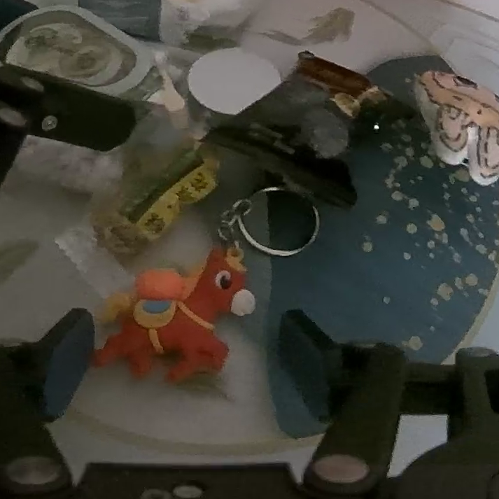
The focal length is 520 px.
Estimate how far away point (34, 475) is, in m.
0.06
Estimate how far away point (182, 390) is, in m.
0.16
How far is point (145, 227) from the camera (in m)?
0.18
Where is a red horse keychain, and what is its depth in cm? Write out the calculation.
Location: (171, 312)
Edge pixels: (110, 337), (254, 299)
Size in pixels = sqrt((254 - 110)^2 + (337 - 299)^2) = 149 px
Actual size: about 4.9 cm
Depth = focal length * actual size / size in pixels = 520 * 4.9 / 149 = 17.1 cm
